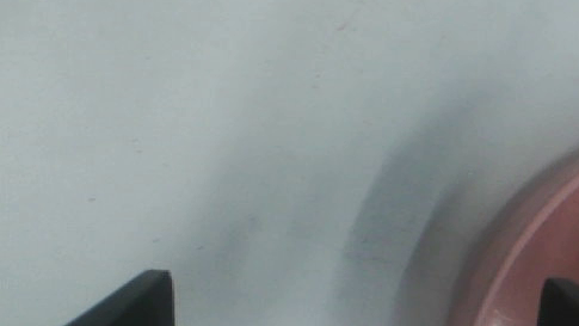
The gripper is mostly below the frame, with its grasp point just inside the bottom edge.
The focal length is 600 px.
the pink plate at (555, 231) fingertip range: 11.7 cm
